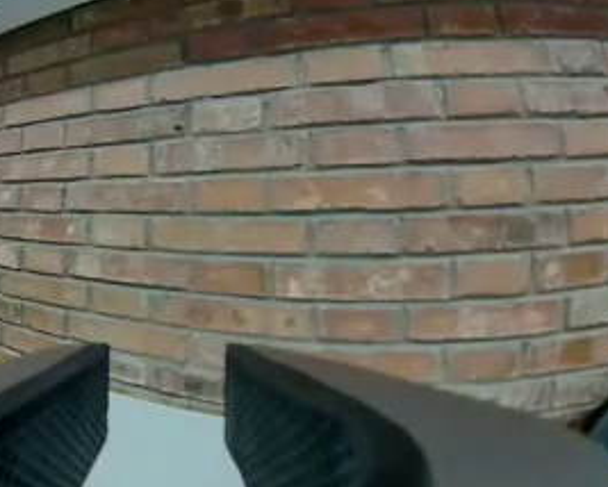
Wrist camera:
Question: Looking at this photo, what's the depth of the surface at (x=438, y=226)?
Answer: approximately 47cm

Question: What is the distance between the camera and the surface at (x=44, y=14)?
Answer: approximately 39cm

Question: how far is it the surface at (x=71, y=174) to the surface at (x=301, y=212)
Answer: approximately 39cm

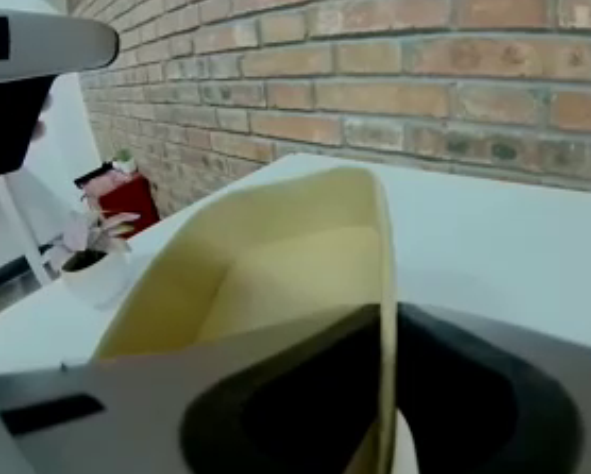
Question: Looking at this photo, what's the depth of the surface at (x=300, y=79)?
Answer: approximately 49cm

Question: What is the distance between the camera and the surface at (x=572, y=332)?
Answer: approximately 17cm

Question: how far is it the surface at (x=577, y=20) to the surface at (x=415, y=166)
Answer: approximately 28cm

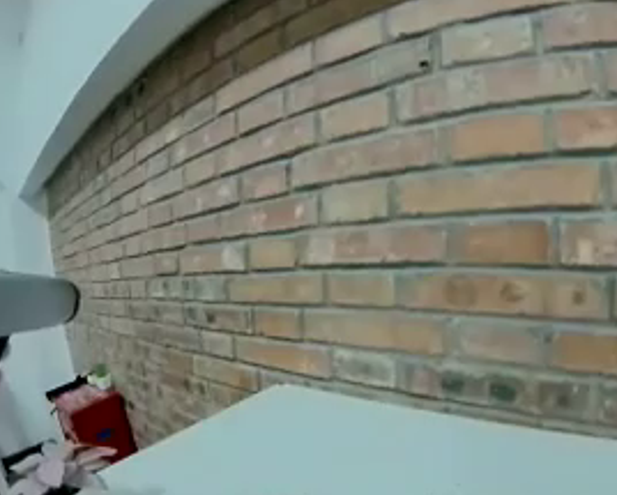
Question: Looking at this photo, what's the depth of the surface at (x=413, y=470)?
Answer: approximately 27cm

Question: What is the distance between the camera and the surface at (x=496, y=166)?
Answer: approximately 34cm

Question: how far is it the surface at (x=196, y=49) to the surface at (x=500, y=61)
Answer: approximately 60cm

